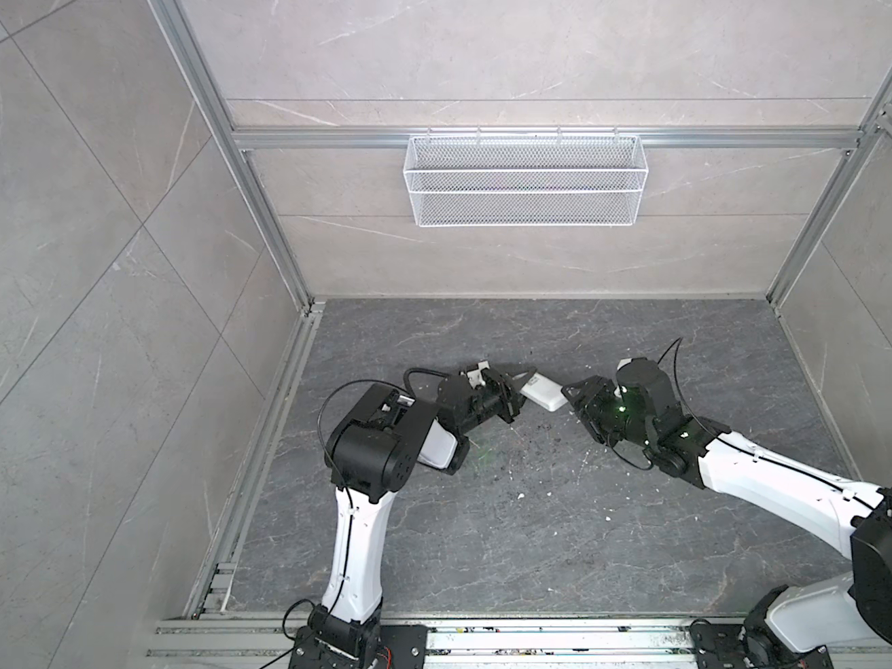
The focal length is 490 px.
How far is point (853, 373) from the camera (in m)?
1.00
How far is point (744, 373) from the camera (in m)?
1.10
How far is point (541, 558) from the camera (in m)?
0.84
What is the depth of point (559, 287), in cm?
124.6
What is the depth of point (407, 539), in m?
0.86
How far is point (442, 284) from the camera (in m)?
1.25
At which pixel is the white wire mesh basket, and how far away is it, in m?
(503, 188), 0.955 m
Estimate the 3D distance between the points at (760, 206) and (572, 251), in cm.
41.5
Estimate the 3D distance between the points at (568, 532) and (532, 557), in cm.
7.5
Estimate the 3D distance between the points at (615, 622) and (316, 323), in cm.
90.7
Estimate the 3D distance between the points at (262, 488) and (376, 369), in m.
0.32
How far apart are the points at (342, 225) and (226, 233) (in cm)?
22.9
